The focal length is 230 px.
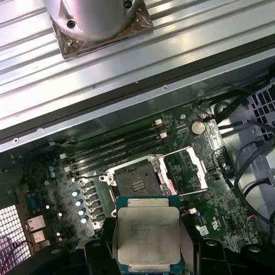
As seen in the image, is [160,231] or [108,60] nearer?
[160,231]

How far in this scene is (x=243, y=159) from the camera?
353 mm

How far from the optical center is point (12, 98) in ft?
1.22

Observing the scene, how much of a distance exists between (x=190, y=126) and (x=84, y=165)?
17.0 cm

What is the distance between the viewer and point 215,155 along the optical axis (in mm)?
341

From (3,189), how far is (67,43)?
0.810 ft

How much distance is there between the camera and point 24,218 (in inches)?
12.11

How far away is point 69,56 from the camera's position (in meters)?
0.38

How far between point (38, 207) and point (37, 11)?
0.33 metres

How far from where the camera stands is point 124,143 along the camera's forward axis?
0.34 metres

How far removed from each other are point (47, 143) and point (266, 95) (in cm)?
30.0

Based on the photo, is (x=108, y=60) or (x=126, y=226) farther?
(x=108, y=60)

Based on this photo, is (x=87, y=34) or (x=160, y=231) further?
(x=87, y=34)

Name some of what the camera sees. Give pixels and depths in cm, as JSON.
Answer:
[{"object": "cpu cover", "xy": [187, 167], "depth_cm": 33.9}]

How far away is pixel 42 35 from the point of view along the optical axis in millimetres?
385

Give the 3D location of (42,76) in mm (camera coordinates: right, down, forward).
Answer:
(-159, -101, 378)

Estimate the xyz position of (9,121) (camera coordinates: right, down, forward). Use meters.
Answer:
(-0.207, -0.026, 0.366)

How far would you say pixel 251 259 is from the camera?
100mm
